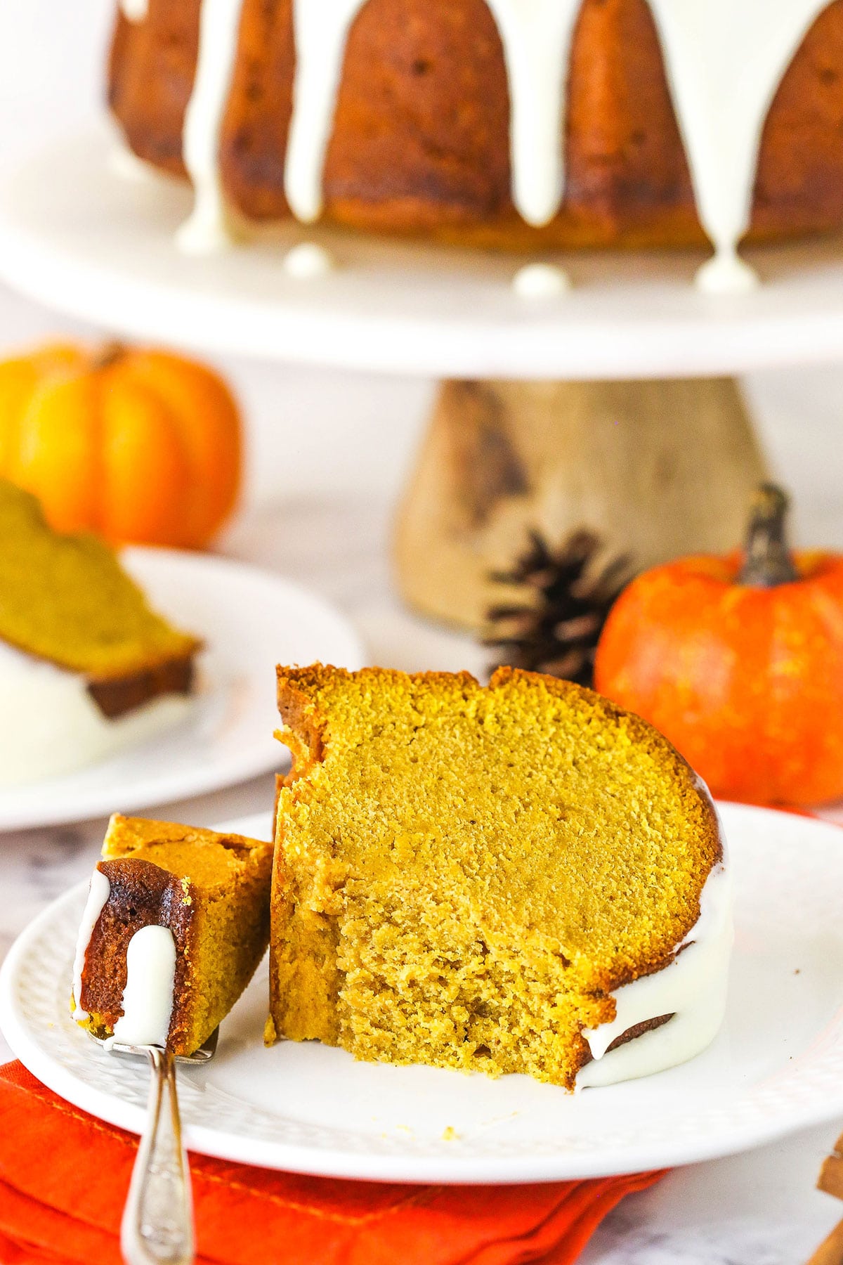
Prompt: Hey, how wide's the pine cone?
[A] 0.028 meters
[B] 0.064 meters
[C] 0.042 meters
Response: [C]

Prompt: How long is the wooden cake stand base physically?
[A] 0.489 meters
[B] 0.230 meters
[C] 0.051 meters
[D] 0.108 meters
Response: [D]

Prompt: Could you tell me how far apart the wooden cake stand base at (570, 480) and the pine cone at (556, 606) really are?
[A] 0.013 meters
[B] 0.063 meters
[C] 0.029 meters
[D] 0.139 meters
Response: [B]

